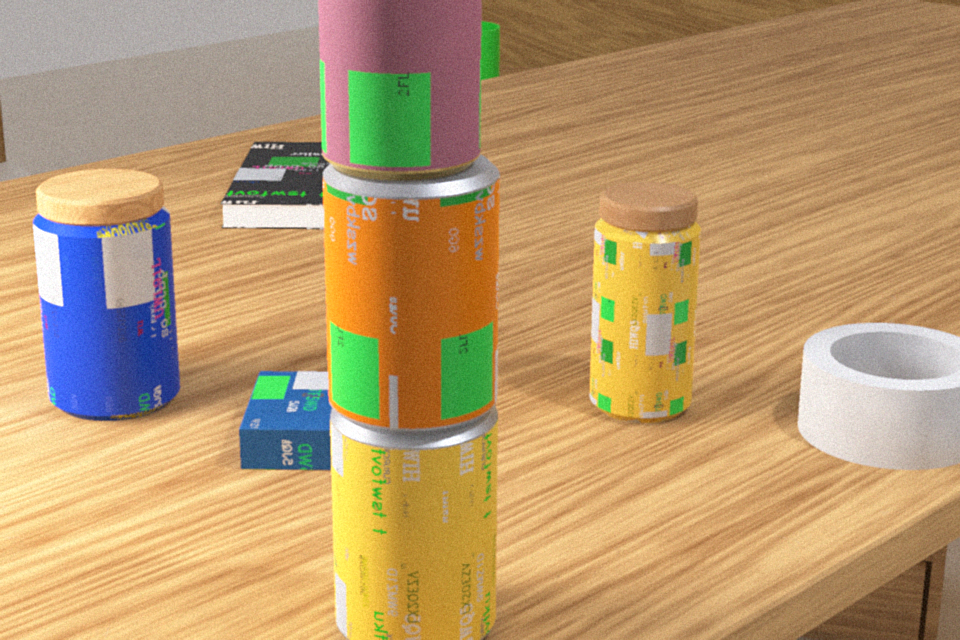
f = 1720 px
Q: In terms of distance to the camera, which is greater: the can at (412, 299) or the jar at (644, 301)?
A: The jar.
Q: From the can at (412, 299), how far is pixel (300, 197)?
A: Looks like 69 cm.
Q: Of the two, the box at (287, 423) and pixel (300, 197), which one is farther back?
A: Pixel (300, 197) is the farther one.
